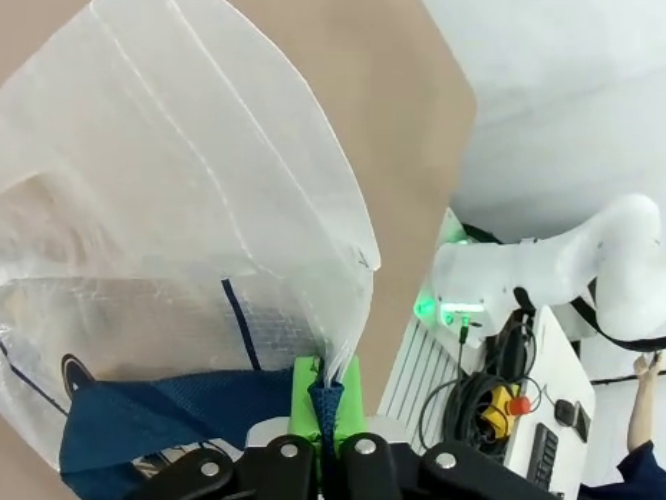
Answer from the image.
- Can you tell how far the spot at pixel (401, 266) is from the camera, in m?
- It's 0.600 m away.
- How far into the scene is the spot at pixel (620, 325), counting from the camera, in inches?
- 27.2 in from the camera.
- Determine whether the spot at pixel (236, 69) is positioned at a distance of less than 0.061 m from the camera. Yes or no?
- No
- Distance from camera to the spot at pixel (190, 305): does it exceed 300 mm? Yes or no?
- No
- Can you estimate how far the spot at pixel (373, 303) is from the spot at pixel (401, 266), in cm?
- It comes to 6.9 cm.
